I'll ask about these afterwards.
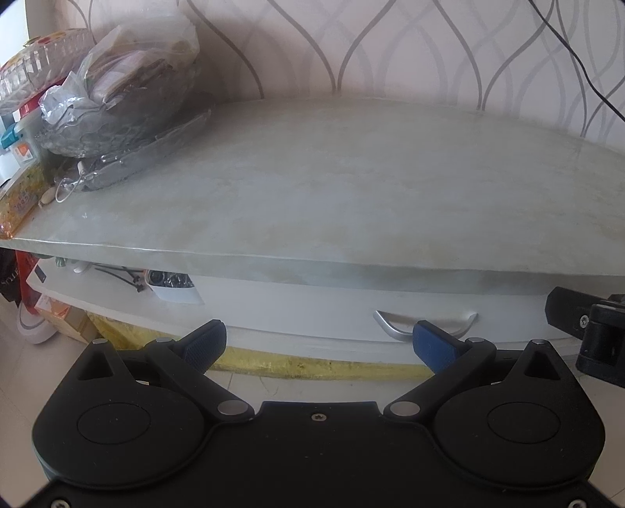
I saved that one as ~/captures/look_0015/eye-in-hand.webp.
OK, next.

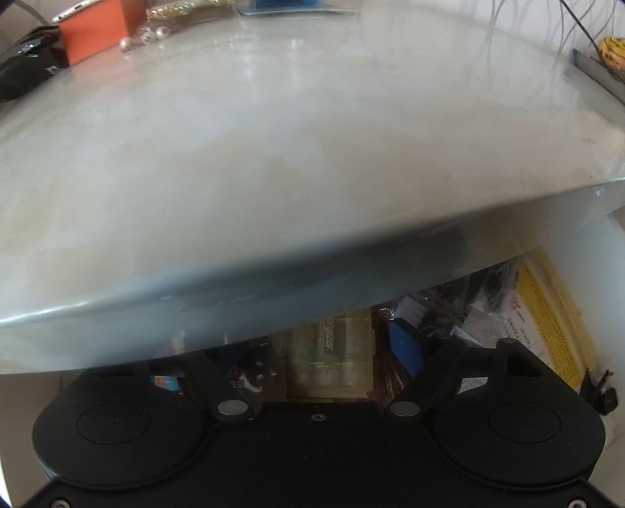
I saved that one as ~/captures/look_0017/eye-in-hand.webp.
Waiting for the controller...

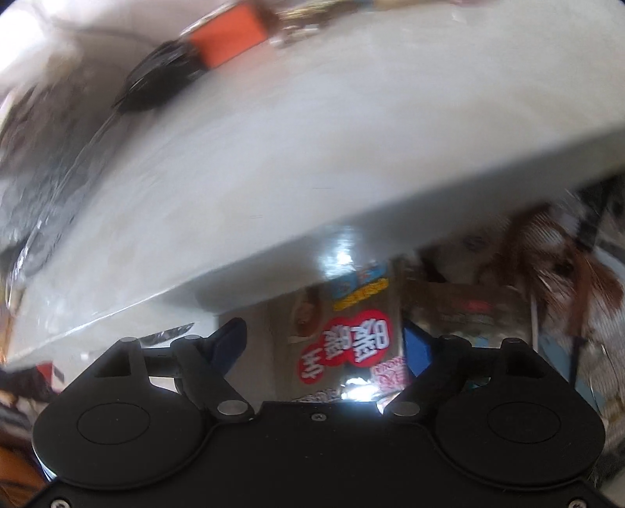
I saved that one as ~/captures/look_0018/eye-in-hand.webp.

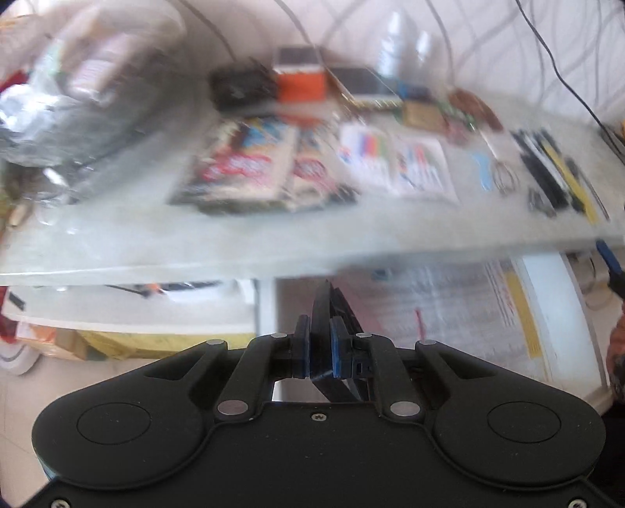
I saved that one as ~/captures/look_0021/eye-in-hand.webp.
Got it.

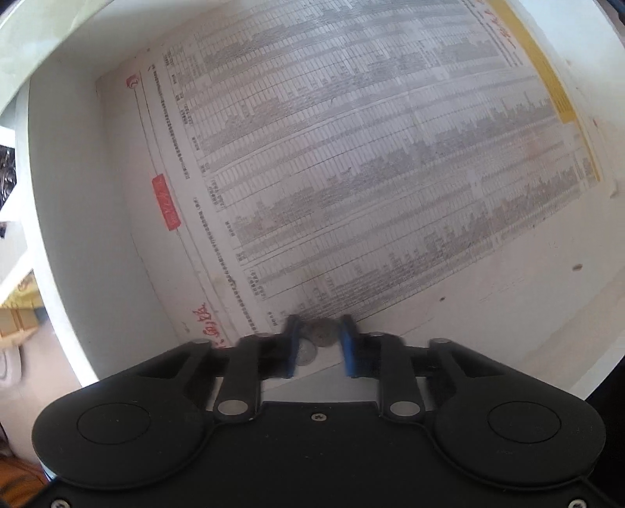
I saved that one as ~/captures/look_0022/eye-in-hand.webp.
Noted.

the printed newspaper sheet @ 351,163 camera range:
0.163 meters
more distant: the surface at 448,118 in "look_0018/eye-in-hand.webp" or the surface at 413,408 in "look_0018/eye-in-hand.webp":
The surface at 448,118 in "look_0018/eye-in-hand.webp"
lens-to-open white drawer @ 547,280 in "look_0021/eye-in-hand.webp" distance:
0.352 meters
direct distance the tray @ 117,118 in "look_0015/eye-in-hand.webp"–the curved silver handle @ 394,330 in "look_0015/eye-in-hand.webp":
0.348 meters
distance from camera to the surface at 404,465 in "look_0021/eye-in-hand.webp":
0.043 meters
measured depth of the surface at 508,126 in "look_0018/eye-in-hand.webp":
0.094 meters
